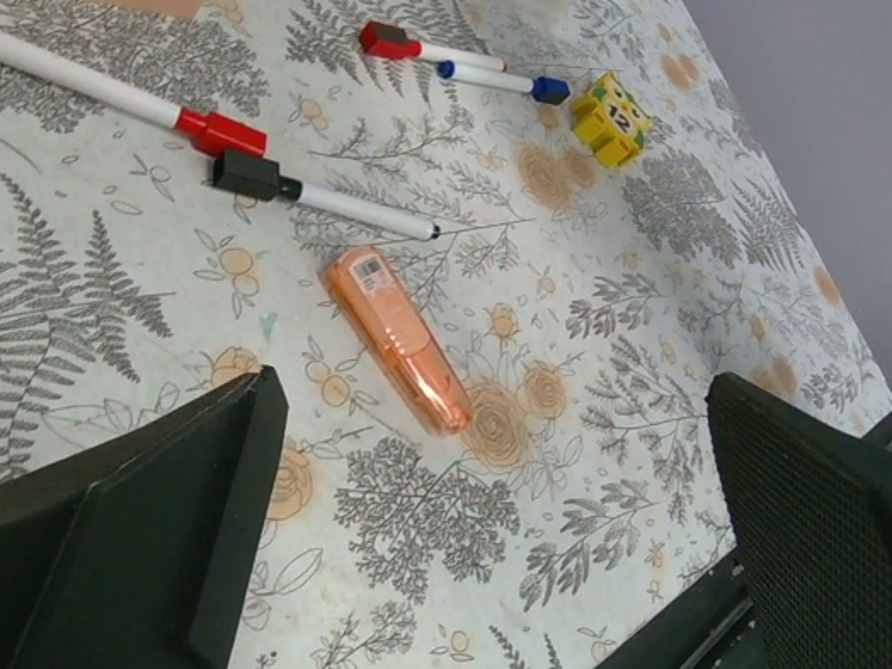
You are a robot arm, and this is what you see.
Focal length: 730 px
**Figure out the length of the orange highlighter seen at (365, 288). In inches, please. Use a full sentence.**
At its longest, the orange highlighter seen at (365, 288) measures roughly 3.3 inches.

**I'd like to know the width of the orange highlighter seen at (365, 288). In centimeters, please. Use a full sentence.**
The orange highlighter seen at (365, 288) measures 2.4 centimeters across.

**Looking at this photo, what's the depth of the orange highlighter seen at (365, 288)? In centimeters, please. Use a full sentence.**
Relative to the camera, the orange highlighter seen at (365, 288) sits at a depth of 29.1 centimeters.

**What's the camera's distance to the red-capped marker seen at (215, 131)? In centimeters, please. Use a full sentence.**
Looking through the camera, the red-capped marker seen at (215, 131) is about 27.8 centimeters away.

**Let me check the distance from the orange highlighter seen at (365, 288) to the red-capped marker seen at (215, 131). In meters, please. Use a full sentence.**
From the orange highlighter seen at (365, 288) to the red-capped marker seen at (215, 131) it is 0.082 meters.

